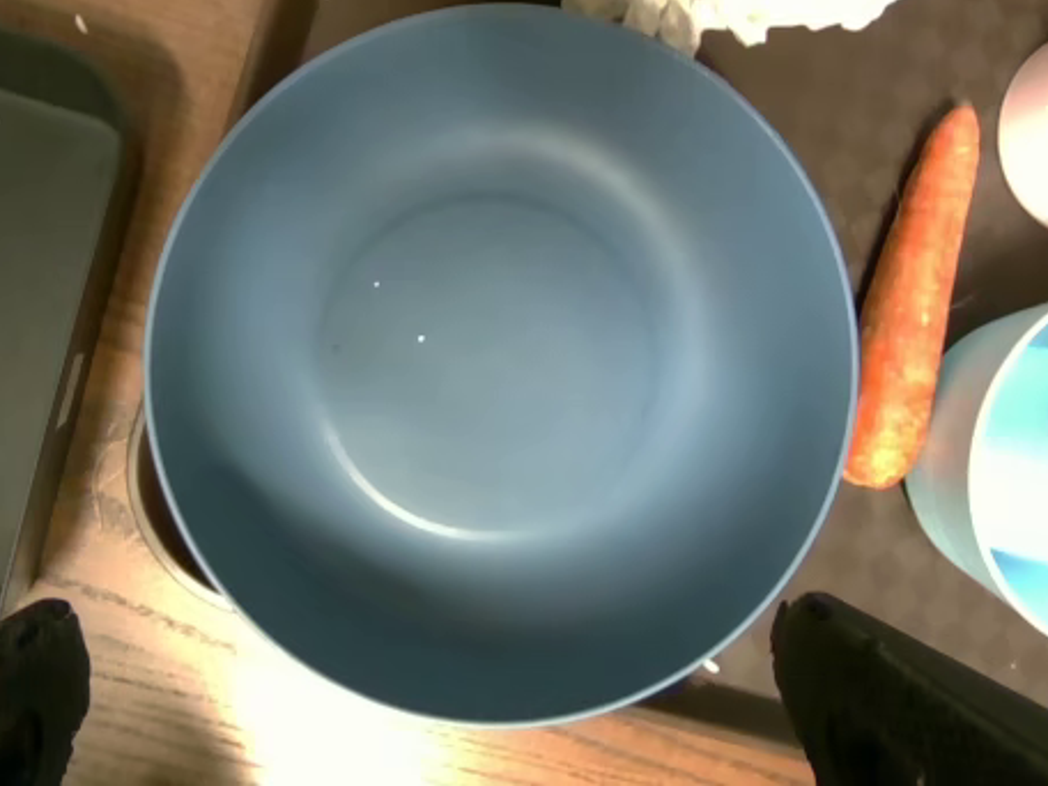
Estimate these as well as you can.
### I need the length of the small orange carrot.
129 mm

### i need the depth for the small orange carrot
243 mm

